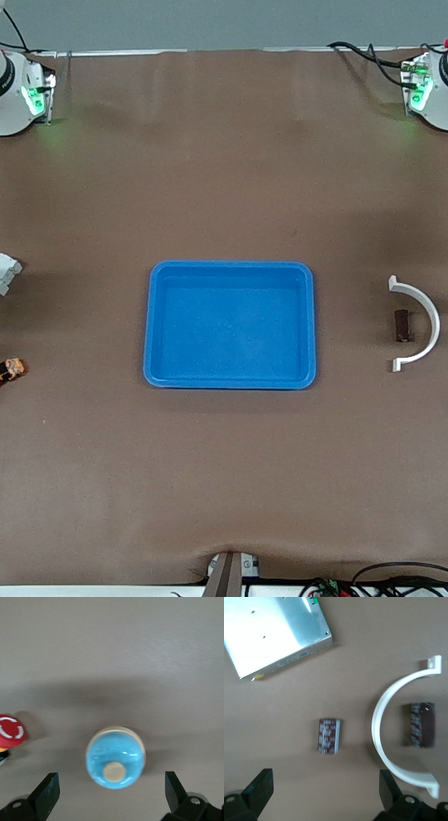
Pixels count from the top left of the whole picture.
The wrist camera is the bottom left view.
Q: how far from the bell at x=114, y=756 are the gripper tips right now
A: 1.7 cm
